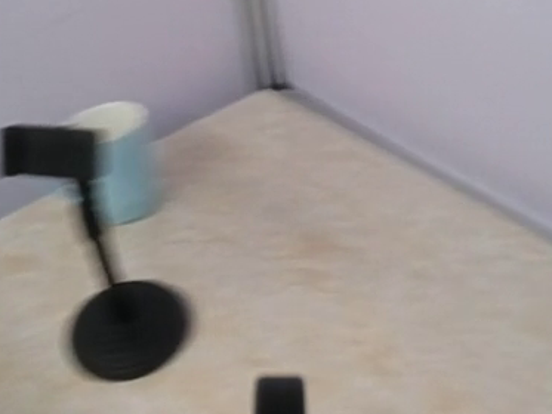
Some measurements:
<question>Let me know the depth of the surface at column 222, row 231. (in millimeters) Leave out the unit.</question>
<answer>776</answer>
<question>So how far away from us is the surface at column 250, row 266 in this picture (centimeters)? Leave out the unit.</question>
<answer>72.6</answer>
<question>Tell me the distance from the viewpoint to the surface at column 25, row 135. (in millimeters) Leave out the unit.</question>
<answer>512</answer>
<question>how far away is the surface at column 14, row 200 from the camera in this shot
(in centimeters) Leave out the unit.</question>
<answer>90.2</answer>
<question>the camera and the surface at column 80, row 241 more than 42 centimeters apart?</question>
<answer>Yep.</answer>
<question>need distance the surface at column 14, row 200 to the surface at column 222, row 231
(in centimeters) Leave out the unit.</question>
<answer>29.8</answer>
